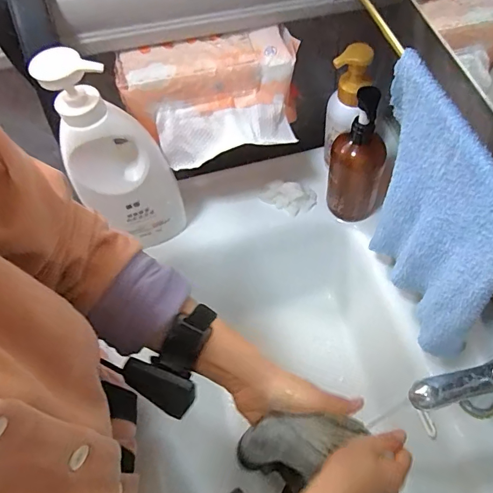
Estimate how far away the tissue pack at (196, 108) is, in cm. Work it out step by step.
Edges: (114, 78), (299, 45)
Actual span ≈ 24.1 cm
Apparent span = √((299 − 114)² + (78 − 45)²) = 188 px
Focal length ≈ 420 px
Depth = focal length × actual span ÷ apparent span = 420 × 24.1 ÷ 188 = 53.8 cm
